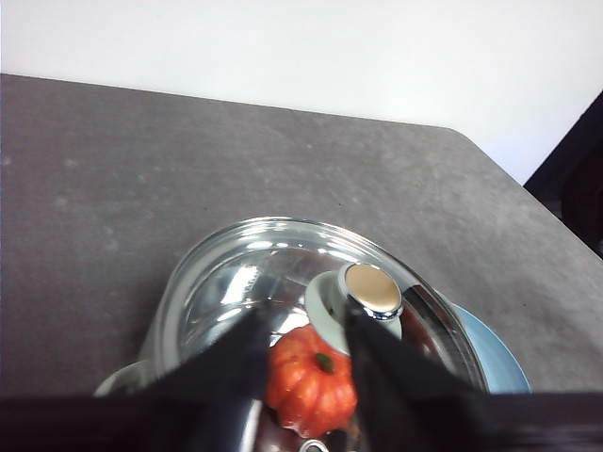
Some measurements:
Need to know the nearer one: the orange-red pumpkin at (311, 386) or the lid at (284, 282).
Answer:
the orange-red pumpkin
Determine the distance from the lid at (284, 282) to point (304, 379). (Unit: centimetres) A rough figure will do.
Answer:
10 centimetres
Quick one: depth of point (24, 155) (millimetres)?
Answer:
501 millimetres
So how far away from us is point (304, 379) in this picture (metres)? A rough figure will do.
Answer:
0.31 metres
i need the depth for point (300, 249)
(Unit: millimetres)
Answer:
371 millimetres
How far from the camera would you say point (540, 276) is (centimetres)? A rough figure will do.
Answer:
74 centimetres
